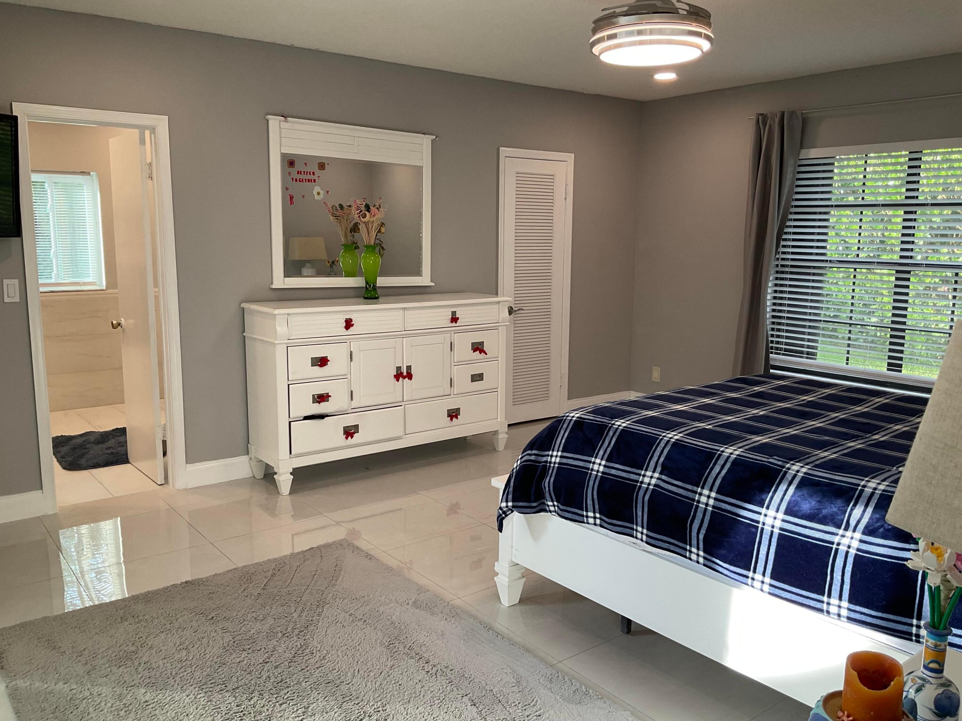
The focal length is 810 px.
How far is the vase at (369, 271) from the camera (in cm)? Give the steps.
Endpoints: (370, 244), (370, 299)
Physical size ≈ 35.5 cm
Size in pixels = 299 - 244 = 55 px
Distance = focal length * physical size / size in pixels = 810 * 35.5 / 55 = 522.8 cm
